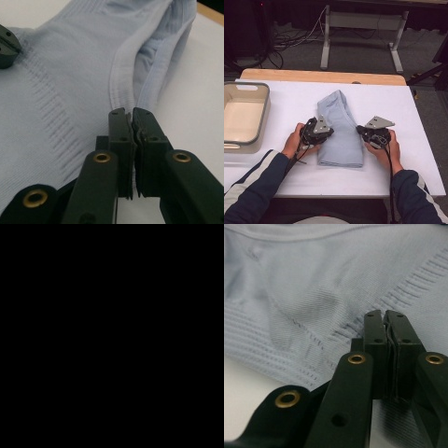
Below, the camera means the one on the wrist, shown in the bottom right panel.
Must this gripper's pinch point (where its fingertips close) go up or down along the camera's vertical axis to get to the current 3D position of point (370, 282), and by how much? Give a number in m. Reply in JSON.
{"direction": "up", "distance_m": 0.025}

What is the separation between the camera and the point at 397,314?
9.7 cm

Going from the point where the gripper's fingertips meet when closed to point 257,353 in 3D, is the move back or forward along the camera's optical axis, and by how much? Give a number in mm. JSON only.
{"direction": "forward", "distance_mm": 28}

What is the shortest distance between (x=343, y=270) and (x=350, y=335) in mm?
41

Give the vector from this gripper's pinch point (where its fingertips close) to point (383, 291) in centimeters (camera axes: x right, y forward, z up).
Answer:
(0.4, 0.3, 2.0)

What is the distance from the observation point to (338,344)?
107 mm

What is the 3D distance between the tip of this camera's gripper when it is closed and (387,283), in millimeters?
26

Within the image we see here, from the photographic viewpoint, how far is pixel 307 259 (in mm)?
140

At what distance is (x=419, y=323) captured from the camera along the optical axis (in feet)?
0.333

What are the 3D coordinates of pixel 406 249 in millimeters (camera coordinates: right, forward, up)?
(44, 121, 54)

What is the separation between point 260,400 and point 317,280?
89 millimetres

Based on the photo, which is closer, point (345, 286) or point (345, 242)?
point (345, 286)

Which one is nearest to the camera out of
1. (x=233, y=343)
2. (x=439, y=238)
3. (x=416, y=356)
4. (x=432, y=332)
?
(x=416, y=356)

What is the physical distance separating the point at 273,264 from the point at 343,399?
12.6cm

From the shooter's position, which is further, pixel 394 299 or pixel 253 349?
pixel 253 349

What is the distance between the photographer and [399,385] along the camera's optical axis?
7.9 centimetres

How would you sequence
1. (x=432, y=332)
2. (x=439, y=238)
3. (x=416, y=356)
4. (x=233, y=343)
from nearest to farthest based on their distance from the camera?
(x=416, y=356) → (x=432, y=332) → (x=439, y=238) → (x=233, y=343)

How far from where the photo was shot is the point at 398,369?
78mm

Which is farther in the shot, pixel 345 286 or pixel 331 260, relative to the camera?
pixel 331 260

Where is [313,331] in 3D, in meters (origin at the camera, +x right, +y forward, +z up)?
(-0.011, 0.114, 0.002)

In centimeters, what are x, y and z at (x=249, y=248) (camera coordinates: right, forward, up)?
(-6.5, 16.6, 6.7)

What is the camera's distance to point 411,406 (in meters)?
0.076

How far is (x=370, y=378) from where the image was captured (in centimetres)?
6.3

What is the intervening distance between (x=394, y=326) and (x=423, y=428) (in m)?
0.043

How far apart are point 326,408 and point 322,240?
0.122 metres

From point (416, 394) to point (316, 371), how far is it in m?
0.053

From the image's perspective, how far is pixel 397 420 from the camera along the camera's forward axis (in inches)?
3.34
